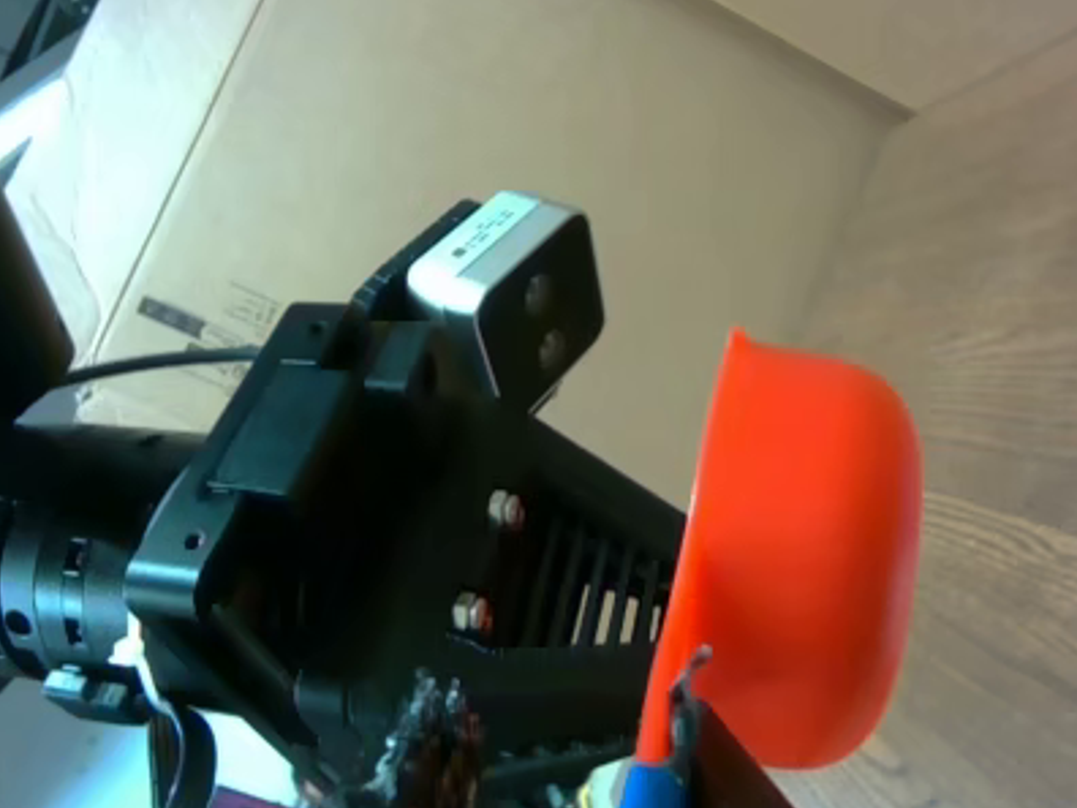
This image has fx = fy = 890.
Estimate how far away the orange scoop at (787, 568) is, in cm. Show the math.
Real size ≈ 2.9 cm
Endpoints: (682, 545), (911, 596)
Size in the image = √((911 − 682)² + (596 − 545)²) = 235 px
Depth = focal length × real size ÷ size in the image = 890 × 2.9 ÷ 235 = 11.0 cm
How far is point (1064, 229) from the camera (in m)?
0.583
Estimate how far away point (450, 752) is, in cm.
7.9
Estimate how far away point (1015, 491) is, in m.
0.524
